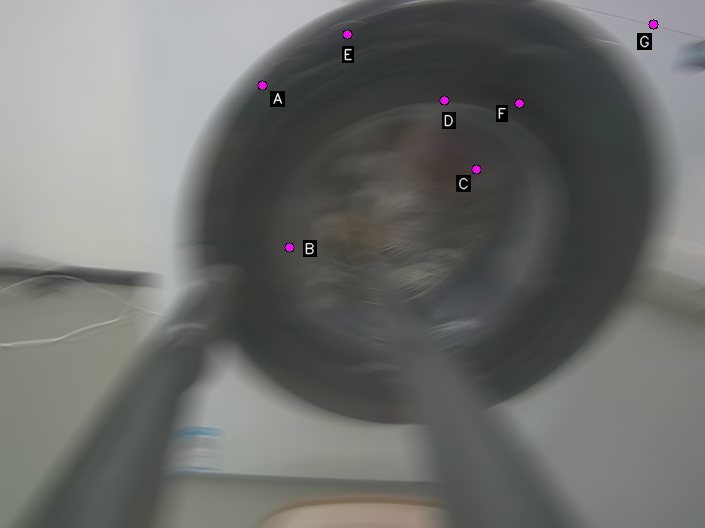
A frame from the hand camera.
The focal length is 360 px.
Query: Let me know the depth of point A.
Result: 0.310 metres
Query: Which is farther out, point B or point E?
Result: point B
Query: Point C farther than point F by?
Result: 0.072 metres
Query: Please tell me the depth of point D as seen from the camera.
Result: 0.358 metres
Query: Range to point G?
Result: 0.358 metres
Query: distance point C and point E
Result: 0.217 metres
